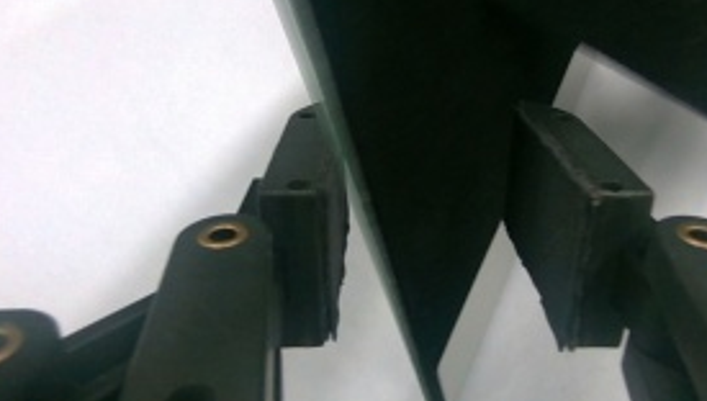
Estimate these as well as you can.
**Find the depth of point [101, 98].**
22.3 centimeters

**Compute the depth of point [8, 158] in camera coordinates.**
20.7 centimeters

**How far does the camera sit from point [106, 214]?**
18.7 centimeters

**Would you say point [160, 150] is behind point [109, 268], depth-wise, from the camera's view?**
yep

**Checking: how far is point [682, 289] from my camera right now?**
6.3 centimeters

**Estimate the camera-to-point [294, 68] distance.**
22.7 centimeters

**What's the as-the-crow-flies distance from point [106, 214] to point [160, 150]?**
3.0 centimeters

